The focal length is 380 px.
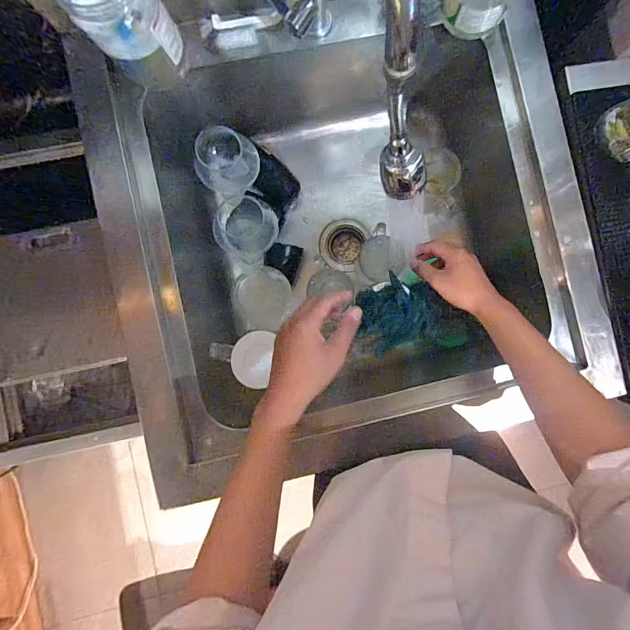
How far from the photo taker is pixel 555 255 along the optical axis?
0.493m

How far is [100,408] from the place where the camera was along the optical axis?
38.32 inches

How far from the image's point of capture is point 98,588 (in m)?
1.393

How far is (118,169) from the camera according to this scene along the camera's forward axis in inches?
20.88

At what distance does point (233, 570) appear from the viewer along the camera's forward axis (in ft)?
1.191

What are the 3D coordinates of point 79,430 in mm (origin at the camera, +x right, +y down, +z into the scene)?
(-502, 243, 933)

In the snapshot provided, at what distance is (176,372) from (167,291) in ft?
0.355

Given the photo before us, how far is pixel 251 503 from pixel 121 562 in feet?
4.232

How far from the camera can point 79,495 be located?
1397mm

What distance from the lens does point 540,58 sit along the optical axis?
1.554ft

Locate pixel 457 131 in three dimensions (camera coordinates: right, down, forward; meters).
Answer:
(0.273, -0.350, 0.666)

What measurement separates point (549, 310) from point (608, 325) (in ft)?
0.254

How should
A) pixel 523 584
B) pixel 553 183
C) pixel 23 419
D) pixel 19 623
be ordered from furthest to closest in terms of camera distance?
pixel 19 623 → pixel 23 419 → pixel 553 183 → pixel 523 584

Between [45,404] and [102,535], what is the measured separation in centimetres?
75.9

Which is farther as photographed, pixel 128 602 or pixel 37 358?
pixel 128 602

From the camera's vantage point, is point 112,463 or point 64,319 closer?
point 64,319

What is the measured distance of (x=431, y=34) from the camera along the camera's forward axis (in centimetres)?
58.9

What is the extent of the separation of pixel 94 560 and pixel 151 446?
1.173m

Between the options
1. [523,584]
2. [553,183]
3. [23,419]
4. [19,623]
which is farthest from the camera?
[19,623]

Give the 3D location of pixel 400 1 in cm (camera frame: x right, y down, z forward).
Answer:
(5.3, -19.1, 21.1)

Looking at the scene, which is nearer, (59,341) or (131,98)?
(131,98)

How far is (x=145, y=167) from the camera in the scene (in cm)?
53.5

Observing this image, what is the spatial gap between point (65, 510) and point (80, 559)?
0.166m
